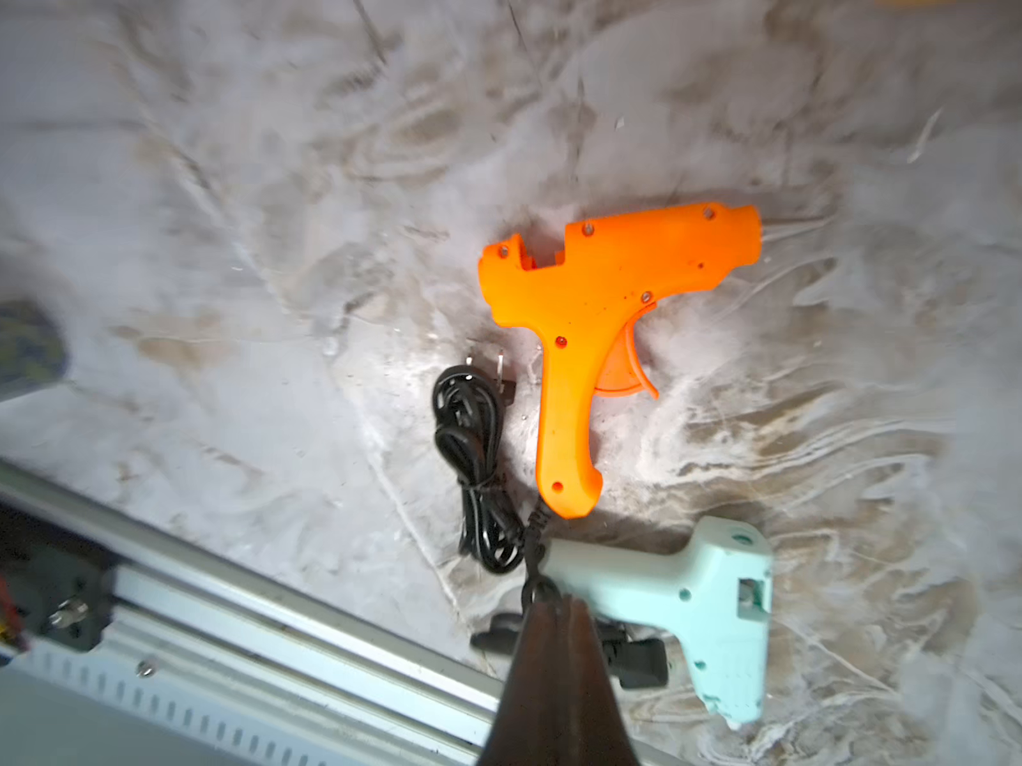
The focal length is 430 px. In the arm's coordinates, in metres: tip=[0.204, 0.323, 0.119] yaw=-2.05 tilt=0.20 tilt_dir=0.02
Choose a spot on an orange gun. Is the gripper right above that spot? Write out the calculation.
Orange gun: at (633, 259)
Where the gripper would land: (581, 454)
Gap right in the picture ~ 0.016 m
Gap up in the picture ~ 0.070 m
Picture right, in the arm's axes = (cos(yaw), sin(yaw)) = (cos(-2.05), sin(-2.05)) = (-0.461, -0.887)
Picture up, in the arm's axes = (-sin(yaw), cos(yaw)) = (0.887, -0.461)
Move = gap right * picture right + gap up * picture up = 0.016 * (-0.461, -0.887) + 0.070 * (0.887, -0.461) = (0.055, -0.046) m
New position = tip + move = (0.204, 0.323) + (0.055, -0.046) = (0.259, 0.277) m
Distance to move = sqrt(0.055**2 + (-0.046)**2) = 0.072 m
Lined up (within 0.02 m)? 0.072 >= 0.02, so no
